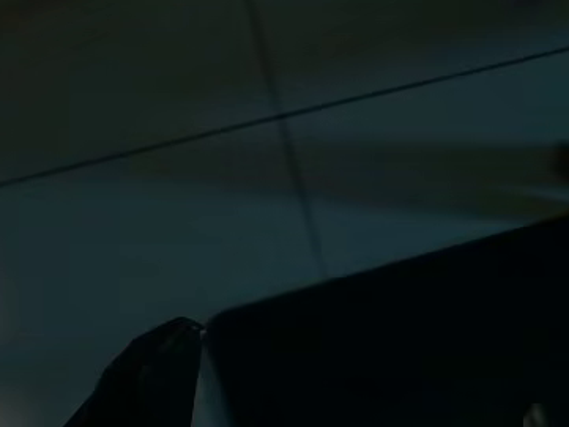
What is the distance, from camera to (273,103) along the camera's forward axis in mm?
778

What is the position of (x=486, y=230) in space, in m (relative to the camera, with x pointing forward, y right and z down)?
(0.729, 0.232, 0.020)

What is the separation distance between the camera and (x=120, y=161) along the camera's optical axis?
2.542 feet

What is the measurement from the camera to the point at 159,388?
9.1cm

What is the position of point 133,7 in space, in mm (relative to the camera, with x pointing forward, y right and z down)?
(826, -185, -254)

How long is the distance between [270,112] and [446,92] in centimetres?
21.7

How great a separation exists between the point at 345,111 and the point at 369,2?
6.08 inches

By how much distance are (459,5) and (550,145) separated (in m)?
0.21

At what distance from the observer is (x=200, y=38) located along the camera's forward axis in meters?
0.81

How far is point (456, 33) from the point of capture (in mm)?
810

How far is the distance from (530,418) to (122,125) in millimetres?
571

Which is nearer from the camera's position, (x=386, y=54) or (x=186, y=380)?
(x=186, y=380)

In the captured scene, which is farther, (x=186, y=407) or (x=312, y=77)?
(x=312, y=77)

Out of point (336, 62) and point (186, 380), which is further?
point (336, 62)

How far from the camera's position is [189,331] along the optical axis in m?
0.11

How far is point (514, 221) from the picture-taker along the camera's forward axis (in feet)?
2.41

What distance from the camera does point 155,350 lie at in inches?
3.76

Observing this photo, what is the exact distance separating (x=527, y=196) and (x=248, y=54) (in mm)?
374

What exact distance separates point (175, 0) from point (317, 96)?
0.22 m

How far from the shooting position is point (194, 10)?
2.688 feet

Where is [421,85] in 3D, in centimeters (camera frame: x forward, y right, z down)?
(79.0, 16.8, -15.5)
